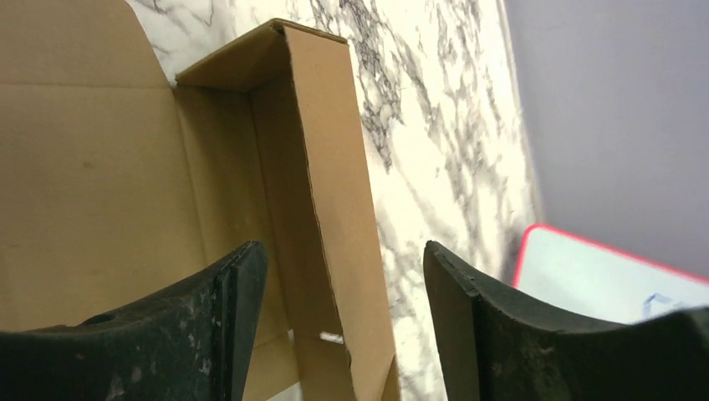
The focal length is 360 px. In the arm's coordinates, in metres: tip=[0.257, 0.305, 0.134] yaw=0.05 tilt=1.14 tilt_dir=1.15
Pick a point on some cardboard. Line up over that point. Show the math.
Cardboard: pixel (158, 173)
Going straight down, the gripper lands at: (320, 247)
Gap right in the picture ≈ -0.038 m
Gap up in the picture ≈ 0.041 m
Picture right, in the arm's axes = (cos(yaw), sin(yaw)) = (cos(0.05), sin(0.05)) = (0.999, 0.050)
Picture up, in the arm's axes = (-sin(yaw), cos(yaw)) = (-0.050, 0.999)
Move = gap right × picture right + gap up × picture up = -0.038 × (0.999, 0.050) + 0.041 × (-0.050, 0.999) = (-0.040, 0.039) m
Target = tip + move = (0.257, 0.305) + (-0.040, 0.039) = (0.217, 0.344) m
Distance to move = √((-0.040)² + 0.039²) = 0.056 m
Lined up to begin with (within 0.02 m)? 0.056 ≥ 0.02, so no
